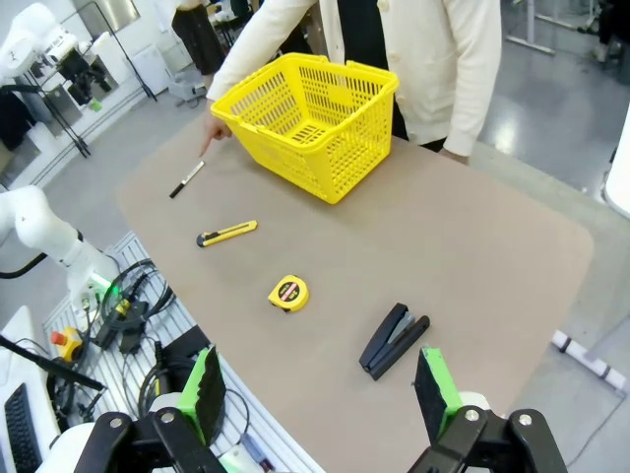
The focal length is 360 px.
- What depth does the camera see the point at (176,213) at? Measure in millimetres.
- 856 millimetres
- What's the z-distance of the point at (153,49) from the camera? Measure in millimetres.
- 3510 millimetres
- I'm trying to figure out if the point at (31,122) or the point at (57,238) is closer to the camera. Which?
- the point at (57,238)
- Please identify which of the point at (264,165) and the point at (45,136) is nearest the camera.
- the point at (264,165)
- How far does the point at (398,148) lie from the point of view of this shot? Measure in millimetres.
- 764 millimetres
